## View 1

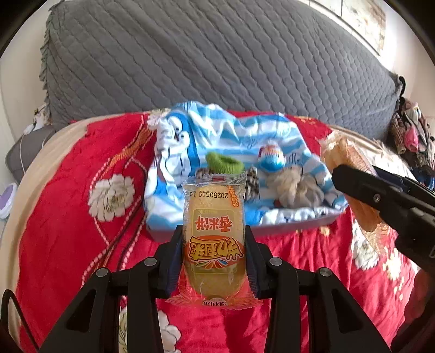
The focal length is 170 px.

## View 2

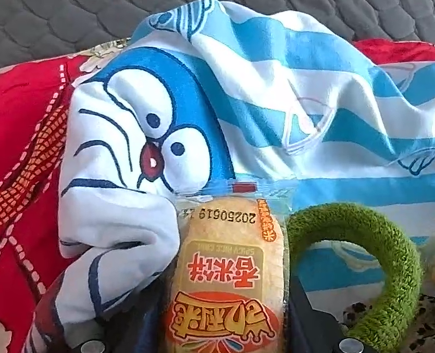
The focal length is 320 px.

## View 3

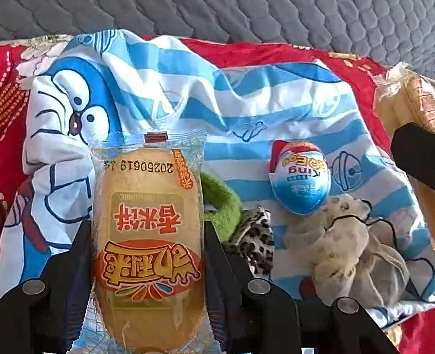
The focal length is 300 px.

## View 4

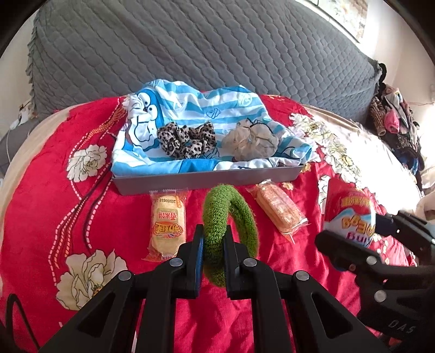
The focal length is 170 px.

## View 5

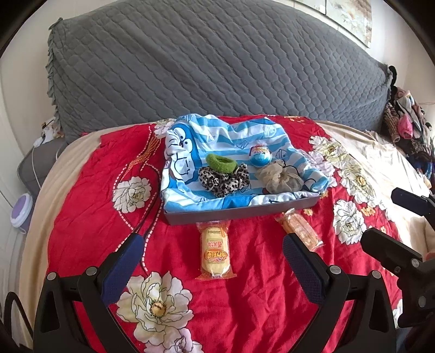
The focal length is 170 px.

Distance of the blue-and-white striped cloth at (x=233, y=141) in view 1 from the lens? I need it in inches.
It's 13.4 in away.
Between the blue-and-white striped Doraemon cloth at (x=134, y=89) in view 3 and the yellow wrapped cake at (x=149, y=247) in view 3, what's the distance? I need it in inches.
Close to 6.1 in.
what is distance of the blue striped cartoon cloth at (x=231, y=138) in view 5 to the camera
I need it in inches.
Approximately 15.9 in.
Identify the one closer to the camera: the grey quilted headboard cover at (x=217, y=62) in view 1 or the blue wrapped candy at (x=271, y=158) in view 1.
the blue wrapped candy
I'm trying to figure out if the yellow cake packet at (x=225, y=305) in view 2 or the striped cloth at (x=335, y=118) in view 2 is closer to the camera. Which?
The yellow cake packet, it seems.
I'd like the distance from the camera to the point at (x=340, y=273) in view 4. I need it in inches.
About 6.5 in from the camera.
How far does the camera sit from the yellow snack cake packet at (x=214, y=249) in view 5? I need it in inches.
Looks like 9.3 in.
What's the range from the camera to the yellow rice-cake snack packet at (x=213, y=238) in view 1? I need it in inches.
Looks like 3.8 in.
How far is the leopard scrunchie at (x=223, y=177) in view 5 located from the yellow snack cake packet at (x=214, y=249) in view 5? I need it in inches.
Straight line: 5.7 in.
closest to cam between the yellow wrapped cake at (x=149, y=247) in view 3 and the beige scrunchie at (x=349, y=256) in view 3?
It's the yellow wrapped cake.
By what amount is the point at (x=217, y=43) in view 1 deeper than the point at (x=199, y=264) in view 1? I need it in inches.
The point at (x=217, y=43) in view 1 is farther by 11.9 in.
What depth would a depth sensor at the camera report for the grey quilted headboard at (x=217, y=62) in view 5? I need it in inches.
Around 19.2 in.
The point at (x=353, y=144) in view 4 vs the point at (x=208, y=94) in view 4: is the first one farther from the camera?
Yes.
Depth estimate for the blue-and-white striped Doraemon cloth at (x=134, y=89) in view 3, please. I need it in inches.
That's 8.5 in.
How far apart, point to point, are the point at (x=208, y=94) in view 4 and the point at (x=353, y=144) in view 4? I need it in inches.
Around 23.3 in.
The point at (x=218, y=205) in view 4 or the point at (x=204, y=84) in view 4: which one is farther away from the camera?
I'd go with the point at (x=204, y=84) in view 4.
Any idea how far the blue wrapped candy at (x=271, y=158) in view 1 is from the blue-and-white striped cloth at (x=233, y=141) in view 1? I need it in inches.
Somewhere around 3.9 in.
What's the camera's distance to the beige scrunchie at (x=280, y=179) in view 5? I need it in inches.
Approximately 11.9 in.
